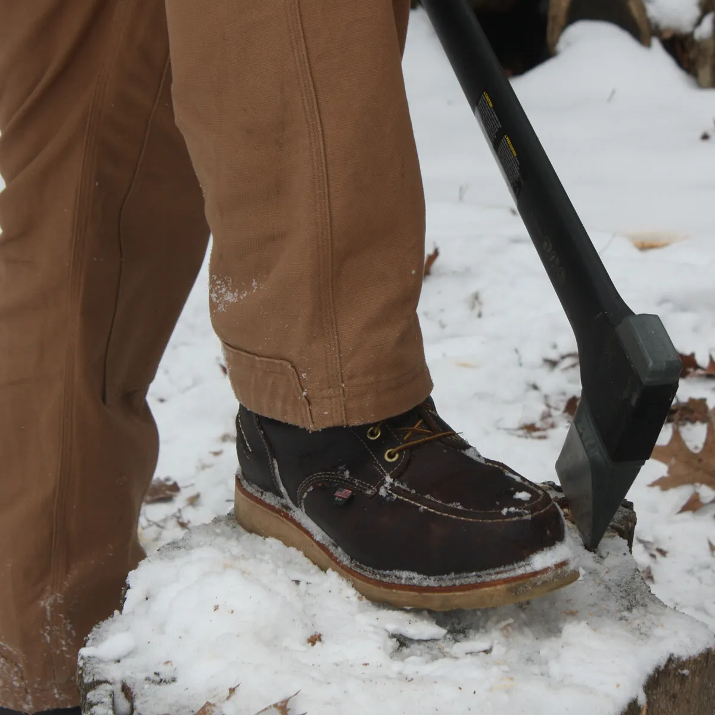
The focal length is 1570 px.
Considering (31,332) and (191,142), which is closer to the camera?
(191,142)

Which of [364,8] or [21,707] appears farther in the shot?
[21,707]

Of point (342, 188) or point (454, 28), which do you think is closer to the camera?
point (342, 188)

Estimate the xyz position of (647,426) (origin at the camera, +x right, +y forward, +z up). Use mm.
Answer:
(340, 1842, -81)

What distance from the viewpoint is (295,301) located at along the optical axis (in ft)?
6.40

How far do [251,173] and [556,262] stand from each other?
1.49 feet

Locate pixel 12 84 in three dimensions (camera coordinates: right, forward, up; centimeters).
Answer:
(-50, 229, 40)

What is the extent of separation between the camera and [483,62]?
2396 mm

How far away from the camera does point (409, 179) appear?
6.49 ft

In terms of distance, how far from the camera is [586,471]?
2059 millimetres

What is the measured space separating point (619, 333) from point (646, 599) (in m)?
0.48

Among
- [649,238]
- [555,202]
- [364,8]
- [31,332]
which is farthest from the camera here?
[649,238]

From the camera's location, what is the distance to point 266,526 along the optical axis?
97.2 inches

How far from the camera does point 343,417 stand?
6.61 feet

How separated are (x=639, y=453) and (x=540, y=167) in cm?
48

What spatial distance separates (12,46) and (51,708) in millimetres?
1129

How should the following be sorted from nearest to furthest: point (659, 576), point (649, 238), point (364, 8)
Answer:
point (364, 8), point (659, 576), point (649, 238)

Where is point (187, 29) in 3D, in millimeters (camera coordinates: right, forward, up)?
(-198, 1826, 381)

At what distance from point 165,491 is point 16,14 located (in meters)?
2.07

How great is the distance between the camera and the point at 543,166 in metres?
2.18

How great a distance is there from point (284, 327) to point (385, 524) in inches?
12.0

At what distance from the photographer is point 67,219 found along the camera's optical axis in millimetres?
2424

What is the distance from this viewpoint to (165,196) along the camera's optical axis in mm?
2598
